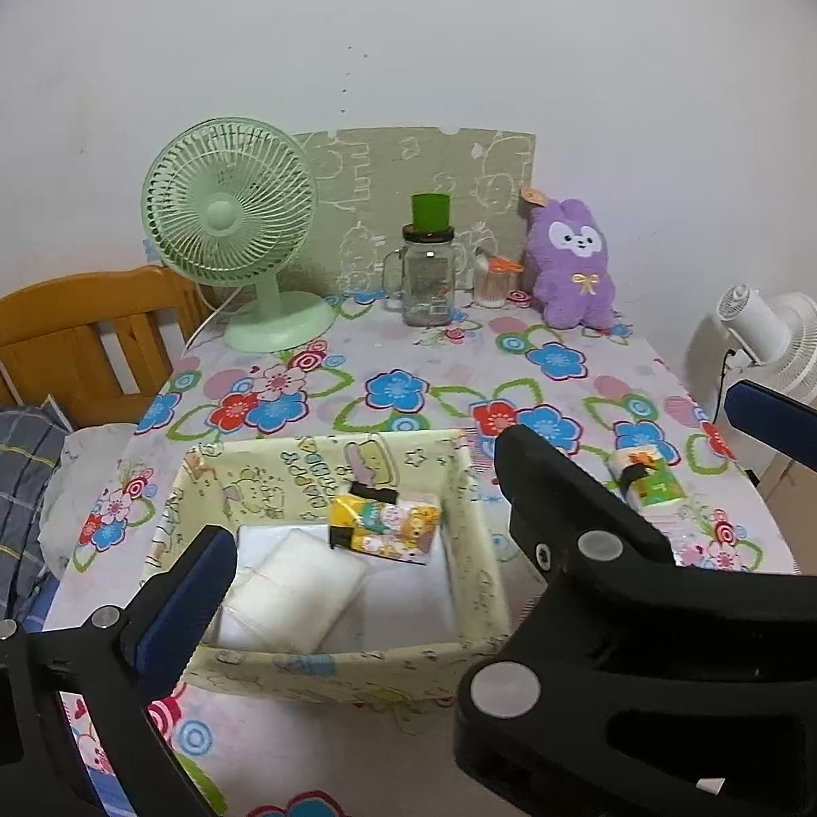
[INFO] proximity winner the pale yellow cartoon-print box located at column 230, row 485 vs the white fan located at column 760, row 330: the pale yellow cartoon-print box
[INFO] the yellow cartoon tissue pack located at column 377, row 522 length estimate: 73 millimeters
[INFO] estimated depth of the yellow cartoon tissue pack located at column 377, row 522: 269 millimeters
